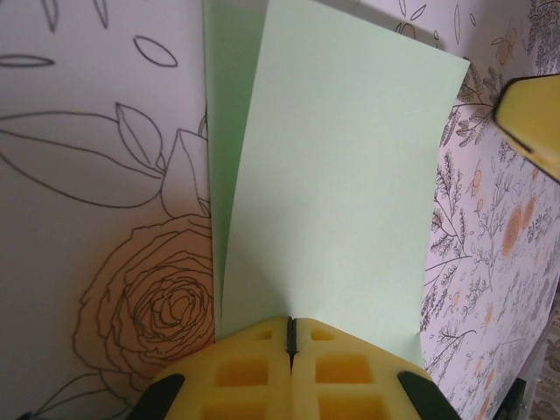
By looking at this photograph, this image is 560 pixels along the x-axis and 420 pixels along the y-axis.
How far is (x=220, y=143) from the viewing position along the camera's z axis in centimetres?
6.8

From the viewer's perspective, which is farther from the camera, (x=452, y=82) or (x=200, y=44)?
(x=452, y=82)

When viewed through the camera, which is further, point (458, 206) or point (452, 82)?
point (458, 206)

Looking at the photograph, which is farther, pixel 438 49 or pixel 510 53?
pixel 510 53

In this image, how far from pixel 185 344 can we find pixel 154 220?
0.096ft

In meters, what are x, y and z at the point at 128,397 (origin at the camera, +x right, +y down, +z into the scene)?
(-0.030, 0.037, 0.066)

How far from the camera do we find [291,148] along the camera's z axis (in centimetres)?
8.0

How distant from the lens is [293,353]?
7.1 centimetres

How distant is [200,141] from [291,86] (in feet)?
0.084

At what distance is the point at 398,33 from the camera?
10.0cm

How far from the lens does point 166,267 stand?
66 millimetres

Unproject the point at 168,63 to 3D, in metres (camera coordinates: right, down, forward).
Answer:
(-0.019, -0.025, 0.057)

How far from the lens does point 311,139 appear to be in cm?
8.4

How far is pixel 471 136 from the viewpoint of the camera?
155mm

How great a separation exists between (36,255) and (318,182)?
0.205 ft

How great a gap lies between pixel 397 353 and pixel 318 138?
11.3cm

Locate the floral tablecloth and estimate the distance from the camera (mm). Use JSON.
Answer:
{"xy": [96, 175], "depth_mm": 54}

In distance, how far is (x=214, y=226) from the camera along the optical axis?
0.071 m
